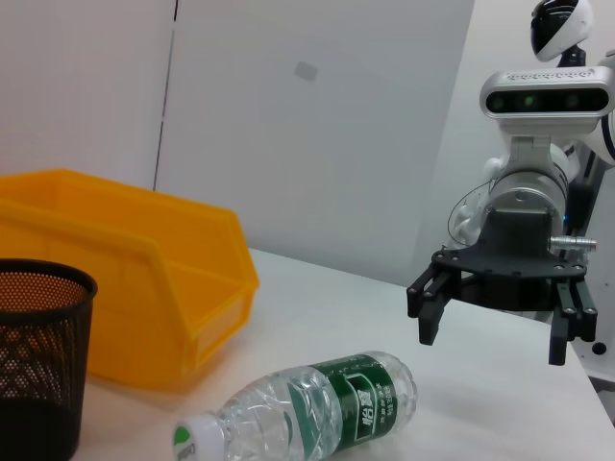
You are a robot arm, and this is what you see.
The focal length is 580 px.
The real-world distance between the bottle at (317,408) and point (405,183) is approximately fifty-two centimetres.
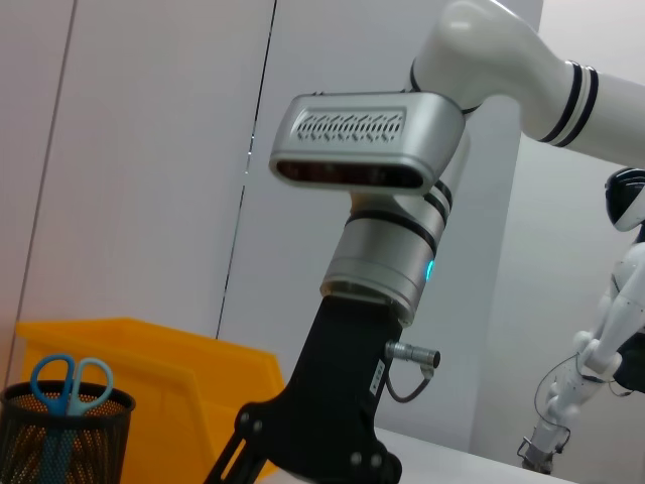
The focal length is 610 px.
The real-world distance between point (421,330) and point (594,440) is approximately one hundred eighty-three centimetres.
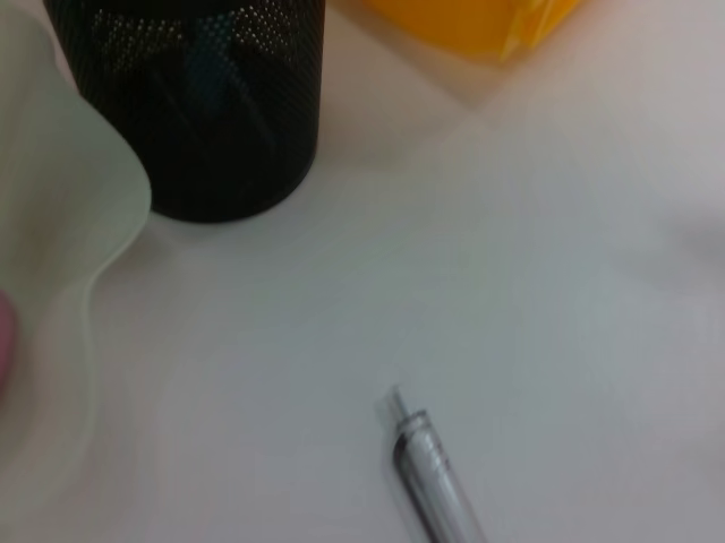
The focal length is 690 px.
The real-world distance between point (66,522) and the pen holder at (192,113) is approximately thirteen centimetres.
